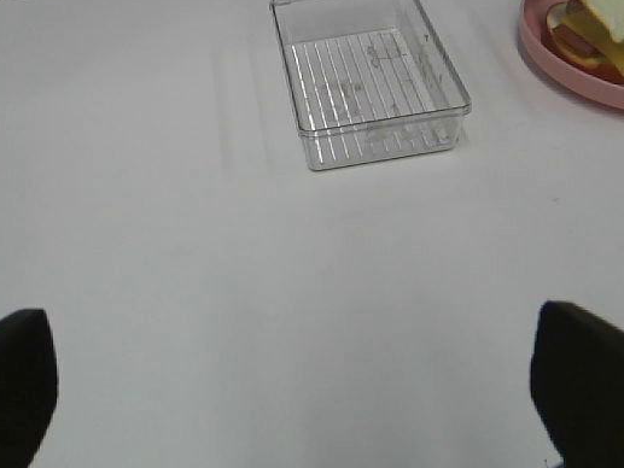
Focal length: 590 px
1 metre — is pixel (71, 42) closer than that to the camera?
Yes.
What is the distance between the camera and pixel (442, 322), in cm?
39.7 centimetres.
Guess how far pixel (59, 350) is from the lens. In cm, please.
39.9 centimetres.
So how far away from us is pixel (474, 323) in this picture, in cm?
39.7 centimetres.
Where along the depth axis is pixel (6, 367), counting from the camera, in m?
0.101 metres.
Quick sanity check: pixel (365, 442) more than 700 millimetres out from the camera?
No.
